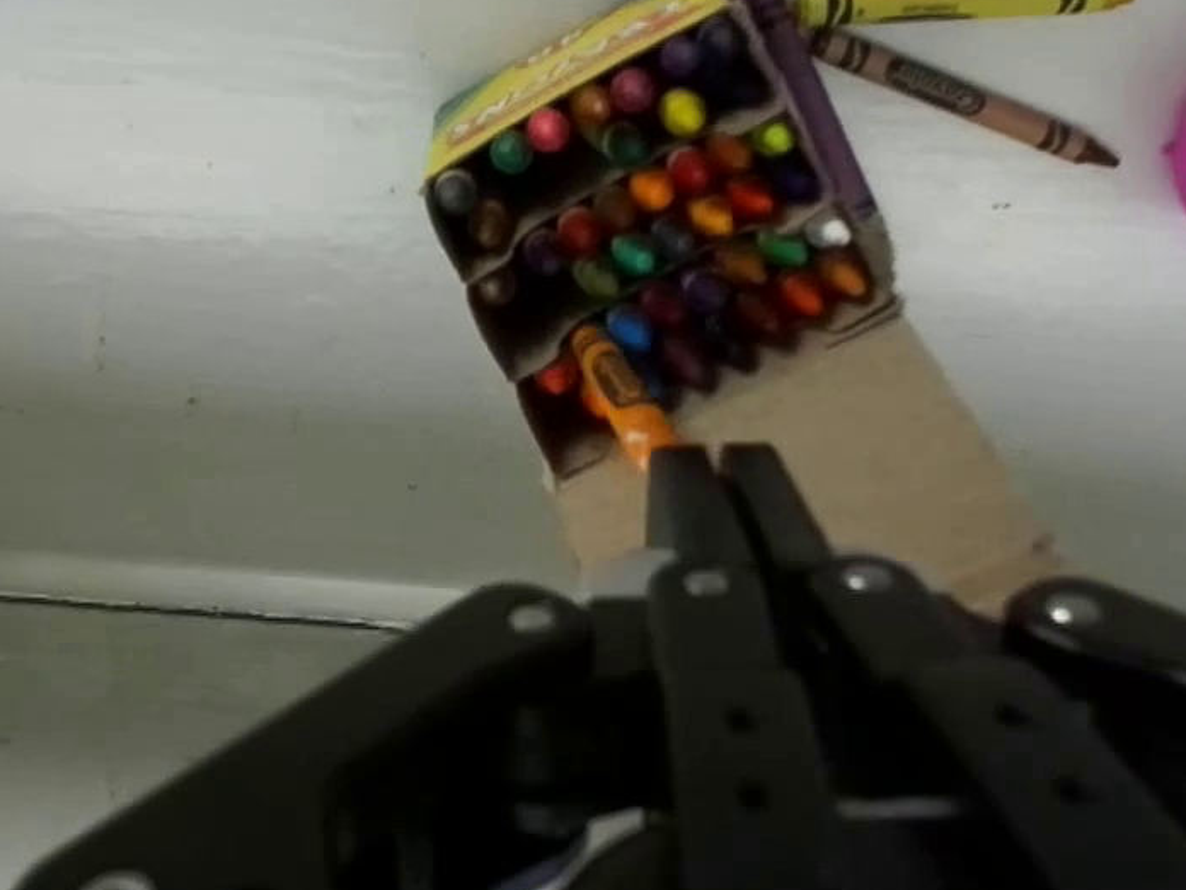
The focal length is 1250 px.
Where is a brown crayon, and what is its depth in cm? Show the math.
Position in the image: (847, 52)
Opposite edges: (812, 37), (1118, 163)
Apparent size = √((1118 - 812)² + (163 - 37)²) = 331 px
True size ≈ 9.3 cm
Depth = focal length · true size / apparent size = 1250 · 9.3 / 331 = 35.1 cm
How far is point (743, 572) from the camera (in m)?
0.128
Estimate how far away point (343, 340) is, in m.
0.364
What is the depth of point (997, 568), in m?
0.203
